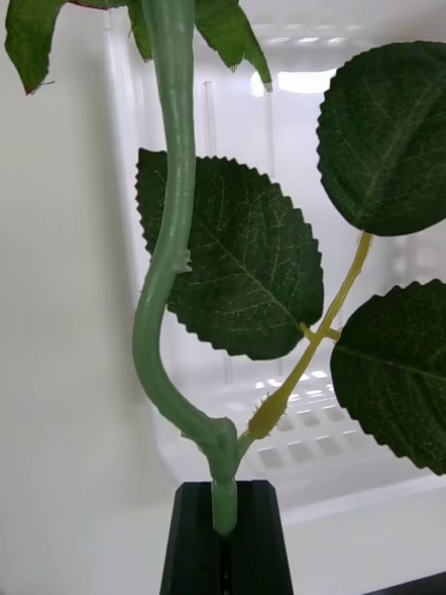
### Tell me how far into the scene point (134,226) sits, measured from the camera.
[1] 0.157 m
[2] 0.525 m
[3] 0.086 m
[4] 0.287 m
4

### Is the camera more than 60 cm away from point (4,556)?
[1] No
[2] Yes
1

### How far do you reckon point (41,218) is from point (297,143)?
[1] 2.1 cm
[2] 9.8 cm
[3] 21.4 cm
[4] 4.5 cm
3

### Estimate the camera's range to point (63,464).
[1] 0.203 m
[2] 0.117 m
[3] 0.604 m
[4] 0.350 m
4

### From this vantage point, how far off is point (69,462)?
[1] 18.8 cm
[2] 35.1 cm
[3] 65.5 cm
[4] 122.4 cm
2

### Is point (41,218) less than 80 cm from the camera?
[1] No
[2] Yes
2

